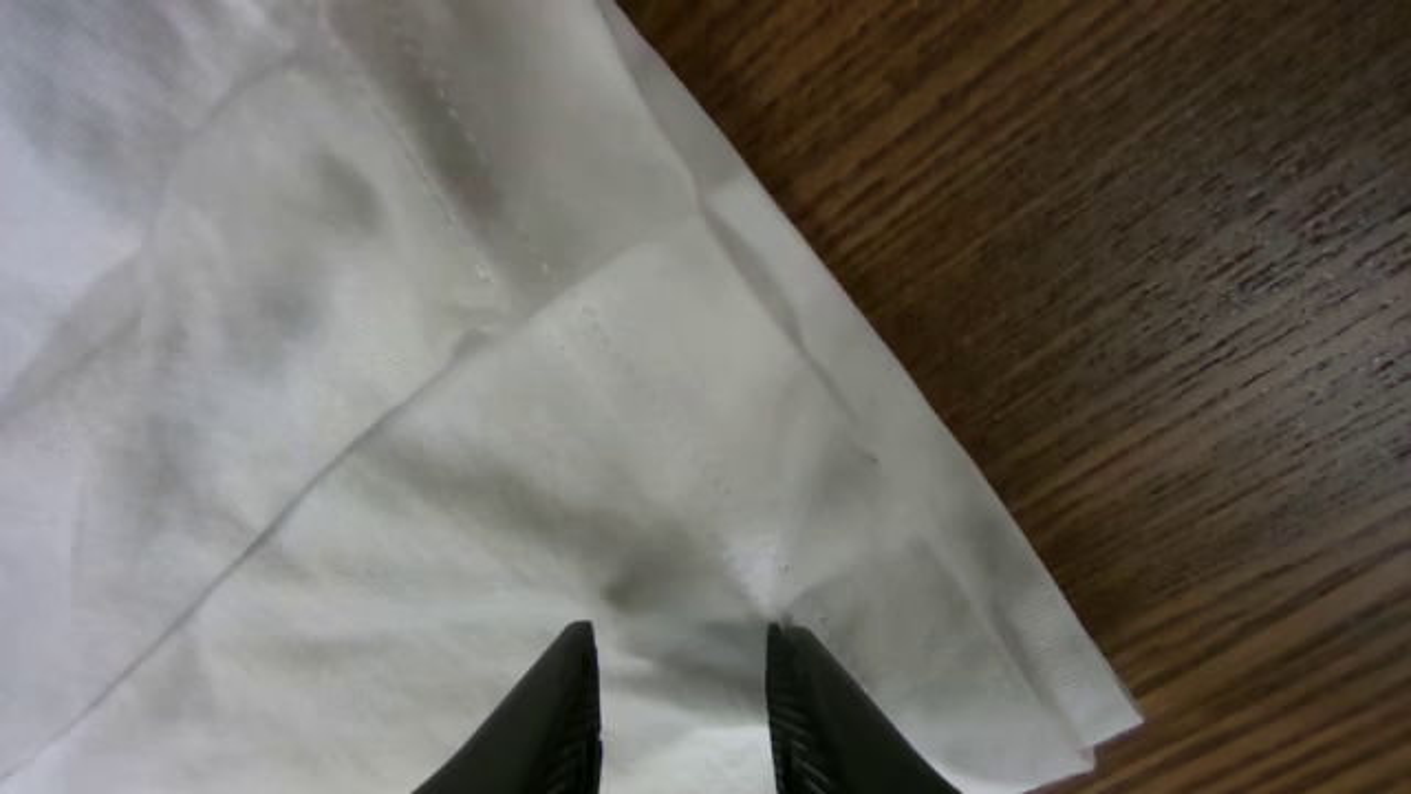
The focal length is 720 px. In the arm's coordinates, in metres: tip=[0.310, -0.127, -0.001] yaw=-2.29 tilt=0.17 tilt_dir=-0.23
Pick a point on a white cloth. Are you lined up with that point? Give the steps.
White cloth: at (457, 389)
Where the gripper would land: (703, 617)
Error right in the picture ≈ -0.033 m
Error up in the picture ≈ 0.033 m
Picture right, in the arm's axes = (cos(yaw), sin(yaw)) = (cos(-2.29), sin(-2.29)) = (-0.659, -0.752)
Picture up, in the arm's axes = (-sin(yaw), cos(yaw)) = (0.752, -0.659)
Move = error right · picture right + error up · picture up = -0.033 · (-0.659, -0.752) + 0.033 · (0.752, -0.659) = (0.047, 0.003) m
New position = tip + move = (0.310, -0.127) + (0.047, 0.003) = (0.357, -0.124) m
Length of the move = √(0.047² + 0.003²) = 0.047 m
Lined up (within 0.02 m)? 0.047 ≥ 0.02, so no
